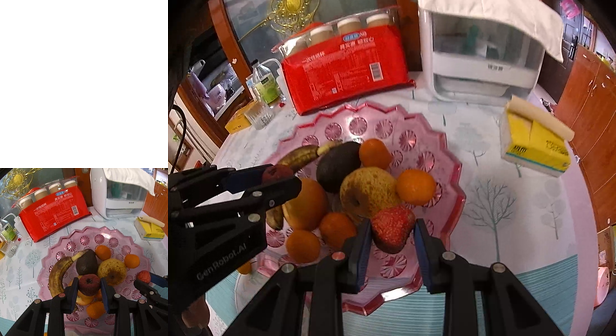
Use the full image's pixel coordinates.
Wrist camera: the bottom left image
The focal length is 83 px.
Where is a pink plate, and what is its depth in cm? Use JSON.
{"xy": [115, 235], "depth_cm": 22.4}
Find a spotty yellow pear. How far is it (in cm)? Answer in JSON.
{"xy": [112, 270], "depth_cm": 17.0}
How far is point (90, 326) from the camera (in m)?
0.12
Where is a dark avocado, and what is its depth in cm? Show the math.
Position in the image: (86, 262)
Edges: (75, 262), (97, 261)
Span in the image = sqrt((97 - 75)^2 + (262 - 261)^2) = 22 px
Actual span ≈ 5.2 cm
Distance from the camera = focal length * actual span / span in the image = 83 * 5.2 / 22 = 19.6 cm
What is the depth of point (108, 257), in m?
0.21
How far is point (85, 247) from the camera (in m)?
0.24
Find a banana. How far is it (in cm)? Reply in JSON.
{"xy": [57, 273], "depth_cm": 17.1}
